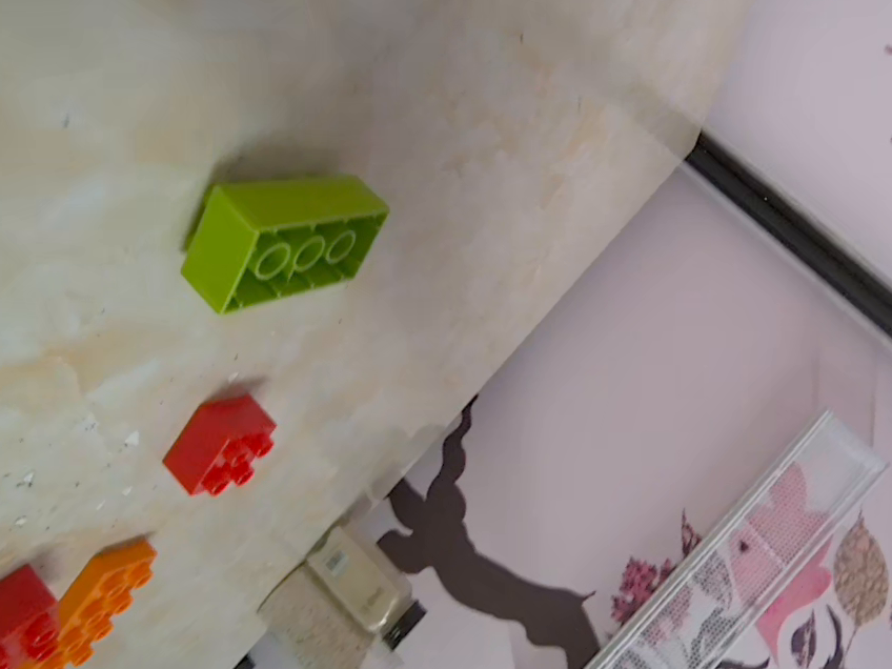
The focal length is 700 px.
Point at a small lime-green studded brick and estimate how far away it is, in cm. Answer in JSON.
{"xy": [286, 236], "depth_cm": 22.1}
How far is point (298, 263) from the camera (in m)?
0.234
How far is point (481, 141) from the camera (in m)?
0.332
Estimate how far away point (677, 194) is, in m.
0.845
